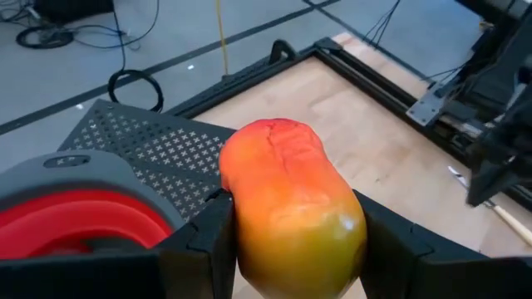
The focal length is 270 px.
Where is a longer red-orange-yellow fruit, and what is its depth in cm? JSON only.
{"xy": [302, 223], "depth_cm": 7.5}
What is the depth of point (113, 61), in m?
1.829
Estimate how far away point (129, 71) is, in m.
1.490
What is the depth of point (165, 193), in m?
0.305
